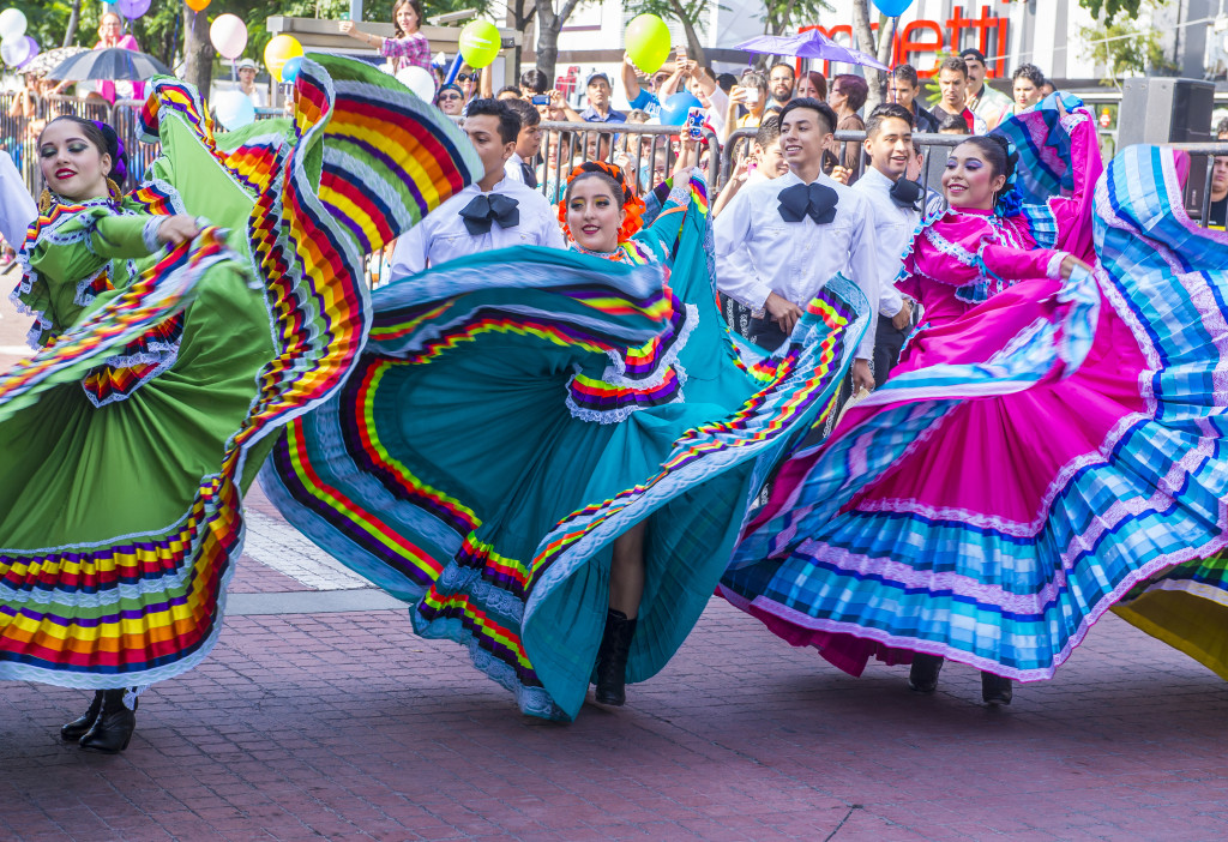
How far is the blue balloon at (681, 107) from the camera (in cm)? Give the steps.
Edge pixels: (661, 106), (703, 106)
Physical size: about 30.4 cm
Size in the image = 703 - 661 = 42 px
Focal length: about 1510 px
Depth = focal length * physical size / size in the image = 1510 * 30.4 / 42 = 1093.0 cm
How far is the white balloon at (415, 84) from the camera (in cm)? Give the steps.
Edge pixels: (400, 68), (434, 97)
Physical size: about 32.8 cm
Size in the image = sqrt((434 - 400)^2 + (97 - 68)^2) = 45 px
Depth = focal length * physical size / size in the image = 1510 * 32.8 / 45 = 1100.6 cm
